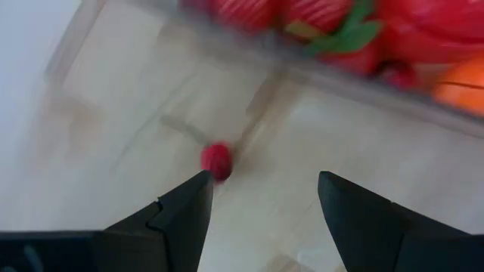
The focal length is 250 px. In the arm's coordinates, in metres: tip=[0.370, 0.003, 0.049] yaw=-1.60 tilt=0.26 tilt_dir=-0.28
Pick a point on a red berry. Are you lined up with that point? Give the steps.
Red berry: at (215, 158)
Going straight down, the gripper lands at: (256, 162)
Offset right in the picture ≈ -0.024 m
Offset up in the picture ≈ 0.006 m
Picture right, in the arm's axes = (cos(yaw), sin(yaw)) = (cos(-1.60), sin(-1.60)) = (-0.029, -1.000)
Picture up, in the arm's axes = (-sin(yaw), cos(yaw)) = (1.000, -0.029)
Move = offset right × picture right + offset up × picture up = -0.024 × (-0.029, -1.000) + 0.006 × (1.000, -0.029) = (0.007, 0.024) m
New position = tip + move = (0.370, 0.003) + (0.007, 0.024) = (0.377, 0.027) m
Length of the move = √(0.007² + 0.024²) = 0.025 m
Lined up (within 0.02 m)? 0.025 ≥ 0.02, so no
